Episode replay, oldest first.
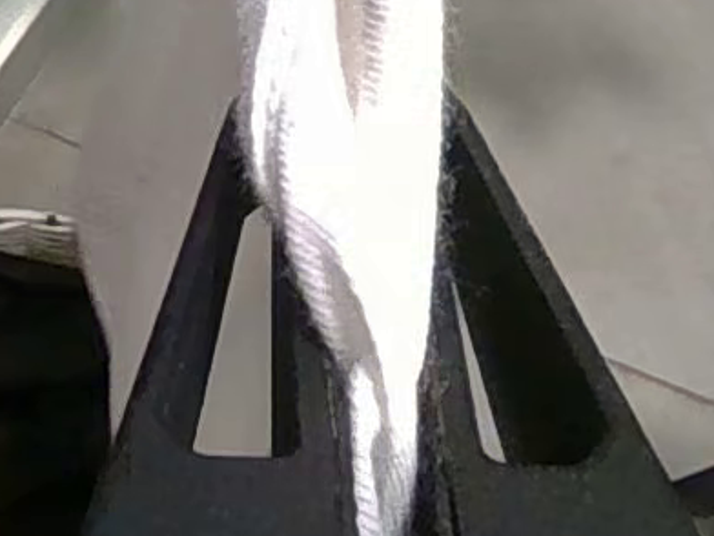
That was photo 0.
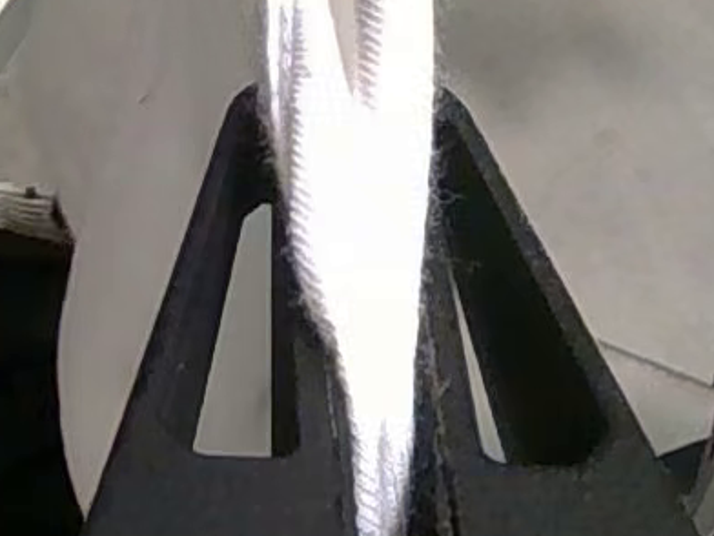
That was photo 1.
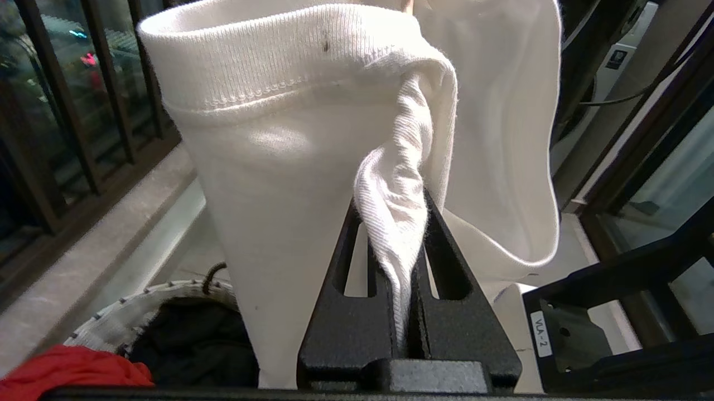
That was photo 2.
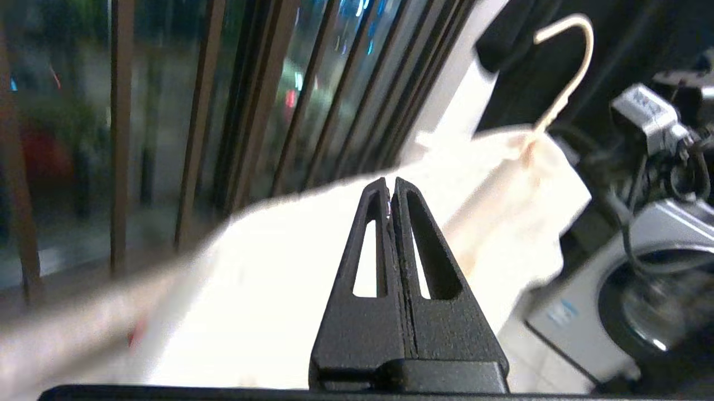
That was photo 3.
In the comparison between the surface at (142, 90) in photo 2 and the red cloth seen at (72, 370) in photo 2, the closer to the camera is the red cloth seen at (72, 370) in photo 2.
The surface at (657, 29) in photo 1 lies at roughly 149 centimetres from the camera.
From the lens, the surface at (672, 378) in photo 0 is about 128 centimetres away.
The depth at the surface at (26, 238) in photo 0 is 79 centimetres.
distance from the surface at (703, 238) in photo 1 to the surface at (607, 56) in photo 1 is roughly 26 centimetres
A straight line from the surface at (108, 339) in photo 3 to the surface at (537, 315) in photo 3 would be 165 centimetres long.
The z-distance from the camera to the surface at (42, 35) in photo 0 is 125 centimetres.
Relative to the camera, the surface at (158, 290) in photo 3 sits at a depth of 79 centimetres.
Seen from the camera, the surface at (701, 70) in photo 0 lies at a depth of 148 centimetres.
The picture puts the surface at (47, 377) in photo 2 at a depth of 51 centimetres.
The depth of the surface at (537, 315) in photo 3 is 167 centimetres.
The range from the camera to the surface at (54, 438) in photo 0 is 75 centimetres.
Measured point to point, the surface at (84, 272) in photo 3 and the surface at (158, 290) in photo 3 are 14 centimetres apart.
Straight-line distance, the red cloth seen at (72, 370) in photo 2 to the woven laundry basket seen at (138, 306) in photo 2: 15 centimetres.
